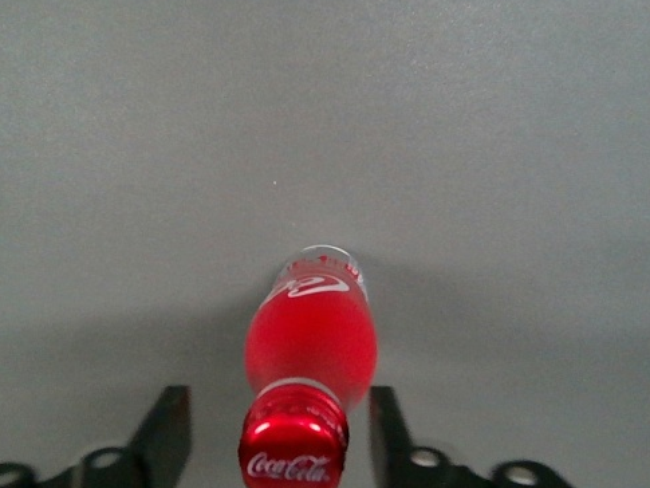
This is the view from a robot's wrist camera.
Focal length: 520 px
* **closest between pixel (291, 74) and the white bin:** Not visible.
* **pixel of the bottle:** (311, 351)
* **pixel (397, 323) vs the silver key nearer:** Not found.
